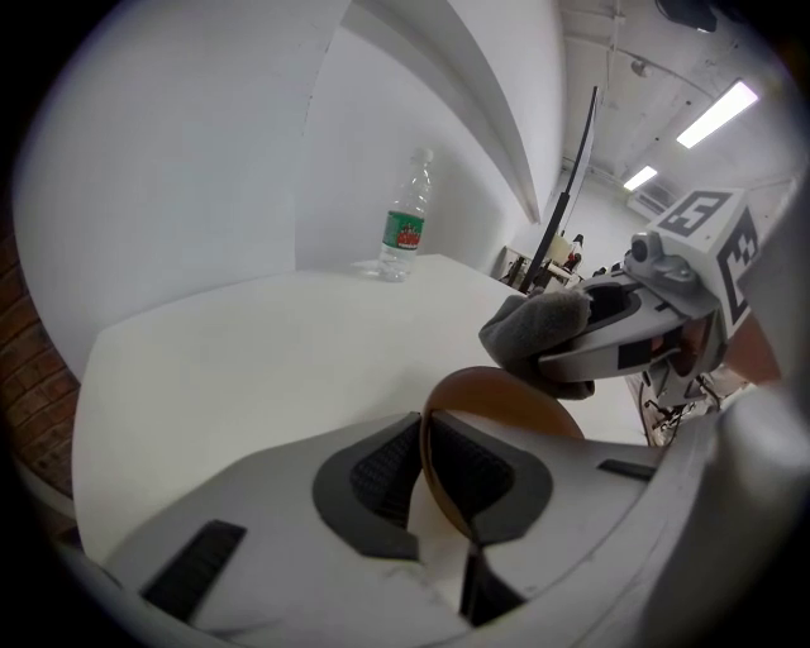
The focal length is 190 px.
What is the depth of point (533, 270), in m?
0.729
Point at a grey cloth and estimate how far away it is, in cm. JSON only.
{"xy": [529, 324], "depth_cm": 10.2}
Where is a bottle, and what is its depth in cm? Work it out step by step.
Location: (406, 217)
Opposite edges: (390, 211), (424, 218)
Size in pixels = √((424 - 390)² + (218 - 211)²) = 35 px
Real size ≈ 5.5 cm
Depth = focal length × real size / size in pixels = 190 × 5.5 / 35 = 29.9 cm
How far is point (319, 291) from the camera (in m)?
0.259
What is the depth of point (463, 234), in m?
1.175
